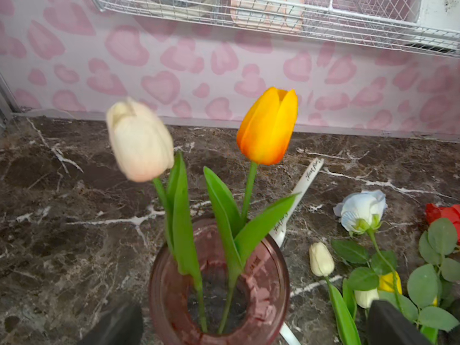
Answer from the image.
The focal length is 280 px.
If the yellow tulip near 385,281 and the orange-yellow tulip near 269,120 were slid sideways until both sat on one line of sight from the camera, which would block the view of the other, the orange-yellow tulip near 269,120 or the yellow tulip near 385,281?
the orange-yellow tulip
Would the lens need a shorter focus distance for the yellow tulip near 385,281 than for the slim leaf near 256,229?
no
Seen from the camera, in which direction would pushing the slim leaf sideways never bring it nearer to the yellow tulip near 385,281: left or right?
left
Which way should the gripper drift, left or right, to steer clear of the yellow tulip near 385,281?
left
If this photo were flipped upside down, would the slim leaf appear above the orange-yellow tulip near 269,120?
yes
